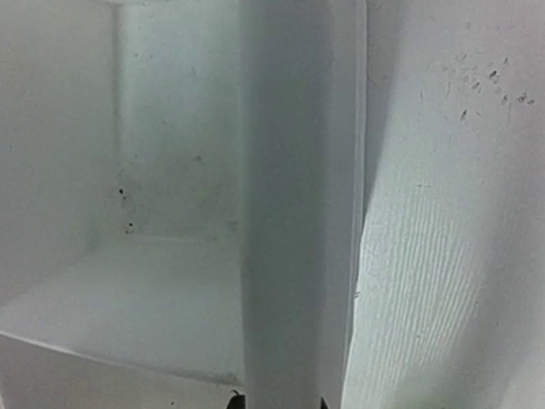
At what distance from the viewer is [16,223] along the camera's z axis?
0.206 metres

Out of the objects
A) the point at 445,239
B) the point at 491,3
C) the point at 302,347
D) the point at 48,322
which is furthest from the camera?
the point at 445,239

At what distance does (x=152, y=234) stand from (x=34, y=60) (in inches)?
6.60

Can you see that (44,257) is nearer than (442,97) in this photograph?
Yes

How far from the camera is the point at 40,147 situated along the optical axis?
0.739 feet

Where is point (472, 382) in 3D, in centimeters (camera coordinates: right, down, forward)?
(15.9, 14.4, 33.3)

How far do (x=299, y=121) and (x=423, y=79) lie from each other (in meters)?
0.252

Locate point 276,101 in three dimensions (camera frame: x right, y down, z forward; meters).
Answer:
(0.001, -0.014, 0.063)

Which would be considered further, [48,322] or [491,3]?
[491,3]

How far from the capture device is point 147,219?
344mm

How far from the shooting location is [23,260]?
209 mm

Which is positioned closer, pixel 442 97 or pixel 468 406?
pixel 442 97

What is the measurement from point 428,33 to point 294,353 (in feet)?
0.872

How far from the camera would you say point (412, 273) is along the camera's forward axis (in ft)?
1.051

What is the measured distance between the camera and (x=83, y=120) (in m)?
0.273

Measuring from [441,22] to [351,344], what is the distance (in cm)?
24.1

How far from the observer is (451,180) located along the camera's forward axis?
0.299 meters

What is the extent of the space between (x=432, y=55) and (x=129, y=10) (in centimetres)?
21.4

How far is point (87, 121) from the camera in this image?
0.278 m

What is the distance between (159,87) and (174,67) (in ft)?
0.060

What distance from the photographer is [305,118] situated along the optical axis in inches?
2.48

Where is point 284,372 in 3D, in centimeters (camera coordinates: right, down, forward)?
(0.2, 2.7, 7.1)

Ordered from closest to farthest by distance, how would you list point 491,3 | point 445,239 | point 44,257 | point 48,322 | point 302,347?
point 302,347, point 48,322, point 44,257, point 491,3, point 445,239
